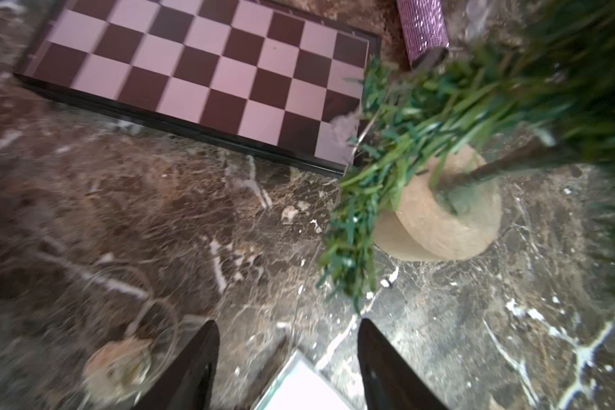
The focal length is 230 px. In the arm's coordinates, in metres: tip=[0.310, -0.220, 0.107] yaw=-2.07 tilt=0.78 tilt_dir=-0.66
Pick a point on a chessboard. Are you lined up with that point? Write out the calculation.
Chessboard: pixel (195, 74)
Where the gripper would land, going straight down: (269, 306)
Error right in the image ≈ -0.066 m
Error up in the image ≈ 0.170 m
Image right, in the arm's axes = (cos(yaw), sin(yaw)) = (cos(-2.07), sin(-2.07)) = (-0.479, -0.878)
Image up, in the arm's axes = (-sin(yaw), cos(yaw)) = (0.878, -0.479)
Move = error right × image right + error up × image up = -0.066 × (-0.479, -0.878) + 0.170 × (0.878, -0.479) = (0.181, -0.023) m
Target = tip + move = (0.310, -0.220) + (0.181, -0.023) = (0.491, -0.243) m
Length of the move = √(0.181² + (-0.023)²) = 0.182 m
Lined up (within 0.02 m)? 0.182 ≥ 0.02, so no
